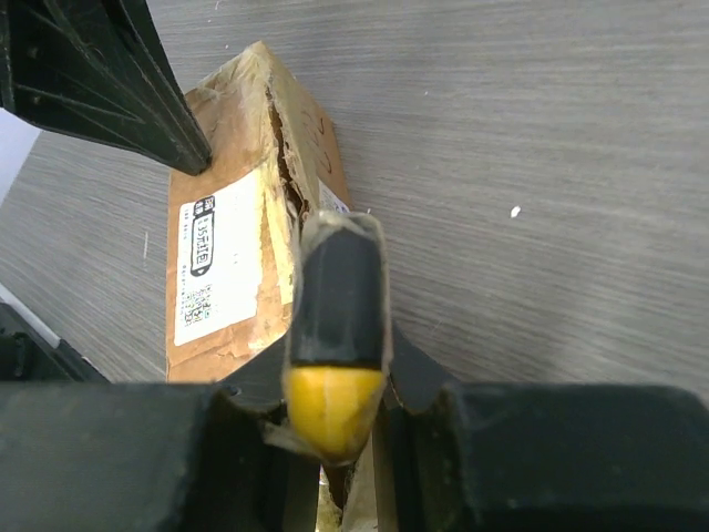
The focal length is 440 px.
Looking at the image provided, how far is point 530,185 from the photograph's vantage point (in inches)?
8.15

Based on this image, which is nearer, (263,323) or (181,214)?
(263,323)

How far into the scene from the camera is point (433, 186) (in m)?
0.233

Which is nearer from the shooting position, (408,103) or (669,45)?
(669,45)

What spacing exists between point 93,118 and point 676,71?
26.4 cm

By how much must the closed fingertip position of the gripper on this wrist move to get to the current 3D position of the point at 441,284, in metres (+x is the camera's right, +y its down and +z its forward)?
(0.045, -0.009, 0.064)

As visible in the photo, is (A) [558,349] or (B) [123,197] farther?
(B) [123,197]

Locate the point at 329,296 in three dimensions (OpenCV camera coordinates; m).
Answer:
(-0.004, 0.005, 0.067)

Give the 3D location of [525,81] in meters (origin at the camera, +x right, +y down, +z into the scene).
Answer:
(0.089, -0.097, 0.226)

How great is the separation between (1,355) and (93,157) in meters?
0.208

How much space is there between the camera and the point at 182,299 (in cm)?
19.1

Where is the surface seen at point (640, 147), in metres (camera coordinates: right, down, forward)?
(0.124, -0.051, 0.188)

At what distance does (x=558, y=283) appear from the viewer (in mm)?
187

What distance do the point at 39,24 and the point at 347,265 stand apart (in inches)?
6.62

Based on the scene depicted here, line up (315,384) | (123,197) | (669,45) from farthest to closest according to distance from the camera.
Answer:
(123,197), (669,45), (315,384)

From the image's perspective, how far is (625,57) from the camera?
0.204 metres

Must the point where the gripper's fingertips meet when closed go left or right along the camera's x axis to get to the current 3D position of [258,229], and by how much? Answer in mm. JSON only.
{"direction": "left", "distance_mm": 39}

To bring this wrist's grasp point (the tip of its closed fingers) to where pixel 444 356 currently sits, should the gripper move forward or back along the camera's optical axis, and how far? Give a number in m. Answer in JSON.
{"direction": "forward", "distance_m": 0.052}

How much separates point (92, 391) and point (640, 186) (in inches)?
8.29

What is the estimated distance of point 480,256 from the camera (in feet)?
0.683

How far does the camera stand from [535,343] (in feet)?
0.603

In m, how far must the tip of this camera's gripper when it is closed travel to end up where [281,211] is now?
0.060

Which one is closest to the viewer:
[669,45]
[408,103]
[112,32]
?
[112,32]

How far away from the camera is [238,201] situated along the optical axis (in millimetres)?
198

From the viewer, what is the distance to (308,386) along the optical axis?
0.210ft

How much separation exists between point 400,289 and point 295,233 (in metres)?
0.070

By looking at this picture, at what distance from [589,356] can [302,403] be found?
14.8 centimetres
